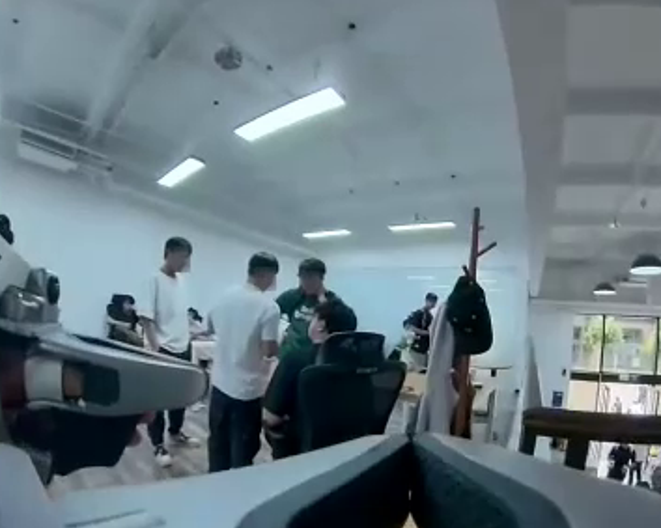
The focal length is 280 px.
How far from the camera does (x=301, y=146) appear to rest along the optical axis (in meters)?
3.995

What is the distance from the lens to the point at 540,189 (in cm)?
138.9

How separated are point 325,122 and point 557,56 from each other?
3.064 m

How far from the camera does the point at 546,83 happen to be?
2.406 ft

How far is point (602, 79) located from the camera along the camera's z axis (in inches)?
62.67

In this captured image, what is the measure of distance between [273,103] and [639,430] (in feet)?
12.809

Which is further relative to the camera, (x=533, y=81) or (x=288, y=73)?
(x=288, y=73)

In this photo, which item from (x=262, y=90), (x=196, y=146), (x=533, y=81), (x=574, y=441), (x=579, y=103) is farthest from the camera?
(x=196, y=146)

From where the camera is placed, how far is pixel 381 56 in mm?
2298

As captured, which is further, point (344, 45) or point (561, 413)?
point (344, 45)

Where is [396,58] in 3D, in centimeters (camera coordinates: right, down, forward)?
(48.6, -188.3, 227.2)

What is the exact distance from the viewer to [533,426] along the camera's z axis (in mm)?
542

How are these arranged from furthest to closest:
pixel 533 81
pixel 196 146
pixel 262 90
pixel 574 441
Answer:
pixel 196 146, pixel 262 90, pixel 533 81, pixel 574 441

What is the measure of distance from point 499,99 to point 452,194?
221.2cm

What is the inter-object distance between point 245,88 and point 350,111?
1178mm

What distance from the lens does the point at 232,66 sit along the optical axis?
1800mm

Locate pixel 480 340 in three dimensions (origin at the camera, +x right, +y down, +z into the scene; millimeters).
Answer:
(496, 256, 826)

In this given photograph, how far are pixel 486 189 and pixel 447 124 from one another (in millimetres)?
1666

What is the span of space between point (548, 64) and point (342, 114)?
9.252ft

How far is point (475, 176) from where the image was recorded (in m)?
3.835

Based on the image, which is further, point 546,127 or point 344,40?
point 344,40

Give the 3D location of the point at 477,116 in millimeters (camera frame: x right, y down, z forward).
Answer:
(1516, -1704, 2698)

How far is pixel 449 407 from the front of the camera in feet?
2.836
